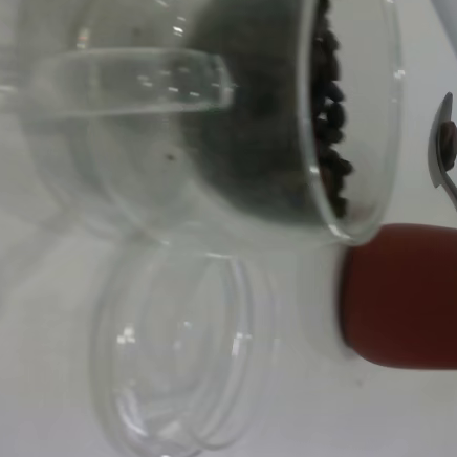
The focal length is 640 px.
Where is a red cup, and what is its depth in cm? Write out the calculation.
Position in the image: (412, 297)
Edge pixels: (406, 367), (413, 224)
Size in pixels = sqrt((413 - 406)^2 + (367 - 224)^2) = 143 px
Physical size ≈ 8.5 cm
Distance from the camera = focal length * physical size / size in pixels = 640 * 8.5 / 143 = 38.0 cm
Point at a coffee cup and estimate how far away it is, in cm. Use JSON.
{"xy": [233, 105], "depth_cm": 17.5}
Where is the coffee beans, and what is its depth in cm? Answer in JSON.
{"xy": [330, 115], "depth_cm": 20.8}
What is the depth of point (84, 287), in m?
0.20
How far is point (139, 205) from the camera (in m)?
0.22
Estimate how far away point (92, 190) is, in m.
0.20
